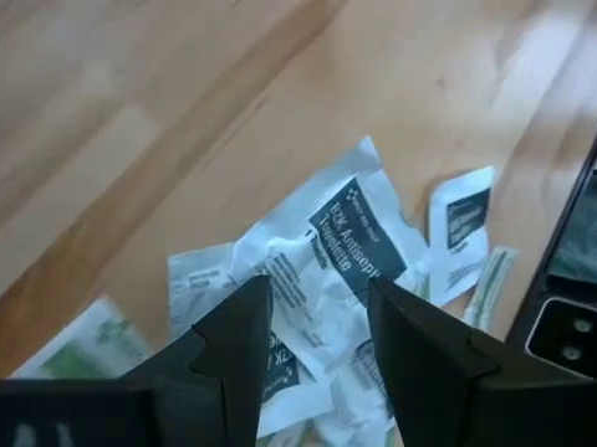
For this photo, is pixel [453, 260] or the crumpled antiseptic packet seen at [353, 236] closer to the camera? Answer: The crumpled antiseptic packet seen at [353, 236] is closest.
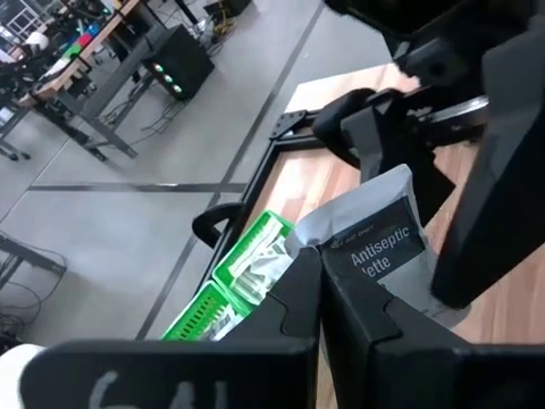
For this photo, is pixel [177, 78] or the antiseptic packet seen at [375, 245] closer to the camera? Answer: The antiseptic packet seen at [375, 245] is closest.
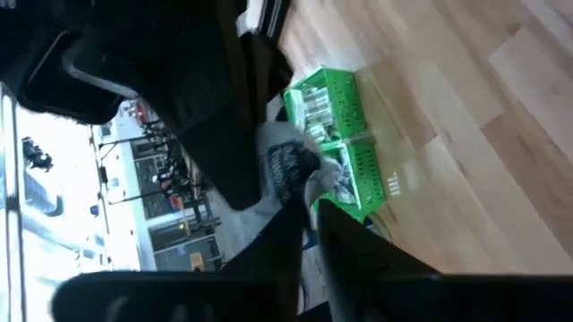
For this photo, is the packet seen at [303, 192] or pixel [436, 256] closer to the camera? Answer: The packet seen at [303, 192] is closest.
